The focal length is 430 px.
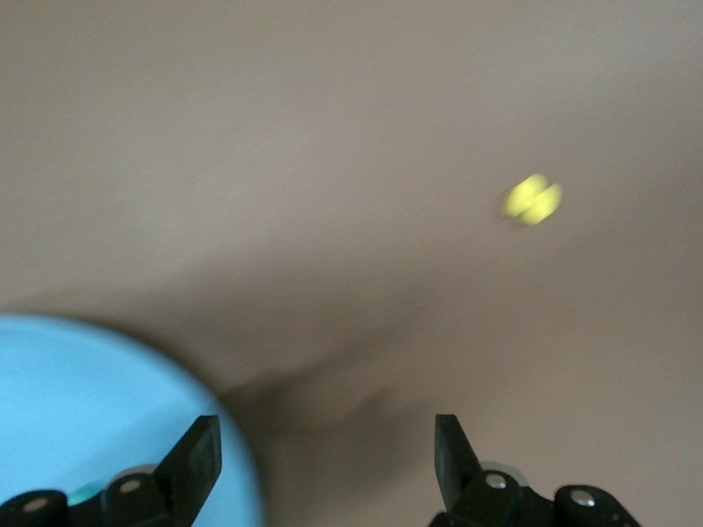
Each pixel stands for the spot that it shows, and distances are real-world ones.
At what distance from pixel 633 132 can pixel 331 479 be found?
26.8 centimetres

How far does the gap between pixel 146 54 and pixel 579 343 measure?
10.94 inches

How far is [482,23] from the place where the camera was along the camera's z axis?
229 millimetres

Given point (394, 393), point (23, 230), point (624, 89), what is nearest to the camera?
point (23, 230)

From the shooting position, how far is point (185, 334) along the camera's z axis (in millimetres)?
202

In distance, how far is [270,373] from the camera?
21.3 centimetres

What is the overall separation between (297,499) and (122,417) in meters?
0.10

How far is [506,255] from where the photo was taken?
0.788 feet

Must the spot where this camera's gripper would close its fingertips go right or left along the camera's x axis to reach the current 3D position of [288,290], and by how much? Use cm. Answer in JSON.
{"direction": "left", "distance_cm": 2.3}

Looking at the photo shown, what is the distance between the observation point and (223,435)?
0.19 metres

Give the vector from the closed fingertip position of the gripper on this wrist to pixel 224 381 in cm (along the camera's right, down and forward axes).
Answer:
(-5.3, -0.7, 4.3)

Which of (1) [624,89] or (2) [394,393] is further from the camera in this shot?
(1) [624,89]

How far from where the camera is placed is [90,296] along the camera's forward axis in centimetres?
19.2

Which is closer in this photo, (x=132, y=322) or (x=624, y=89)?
(x=132, y=322)

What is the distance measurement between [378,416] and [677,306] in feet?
0.68

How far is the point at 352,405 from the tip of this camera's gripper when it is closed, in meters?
0.06

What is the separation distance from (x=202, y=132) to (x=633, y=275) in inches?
10.27

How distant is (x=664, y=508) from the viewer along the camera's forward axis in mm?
275

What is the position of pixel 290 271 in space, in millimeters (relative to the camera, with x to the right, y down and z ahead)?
(-32, 2, 213)

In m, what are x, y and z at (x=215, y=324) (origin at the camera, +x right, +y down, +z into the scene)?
(-0.067, 0.027, 0.205)

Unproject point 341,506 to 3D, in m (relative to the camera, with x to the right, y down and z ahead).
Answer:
(-0.007, 0.127, 0.225)

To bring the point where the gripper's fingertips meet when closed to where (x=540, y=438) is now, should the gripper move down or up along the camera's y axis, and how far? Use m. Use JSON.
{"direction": "down", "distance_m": 0.039}

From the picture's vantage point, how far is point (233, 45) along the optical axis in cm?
20.1

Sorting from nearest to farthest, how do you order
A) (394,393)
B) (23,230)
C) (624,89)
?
(23,230) < (394,393) < (624,89)

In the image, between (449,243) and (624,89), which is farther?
(624,89)

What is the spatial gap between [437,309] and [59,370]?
18.1cm

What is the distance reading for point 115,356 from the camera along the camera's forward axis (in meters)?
0.18
